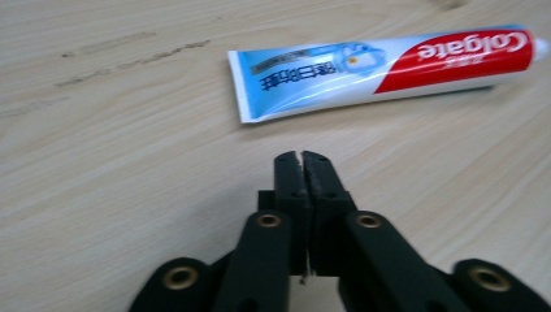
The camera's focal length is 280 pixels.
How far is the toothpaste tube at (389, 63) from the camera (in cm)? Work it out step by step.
Real size ≈ 3.5 cm
Edges: (387, 39), (392, 97)
Size in pixels = √((392 − 387)² + (97 − 39)²) = 58 px
Distance = focal length × real size ÷ size in pixels = 280 × 3.5 ÷ 58 = 16.9 cm
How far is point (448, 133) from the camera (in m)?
0.172
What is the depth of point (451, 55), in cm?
16.6
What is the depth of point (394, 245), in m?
0.062
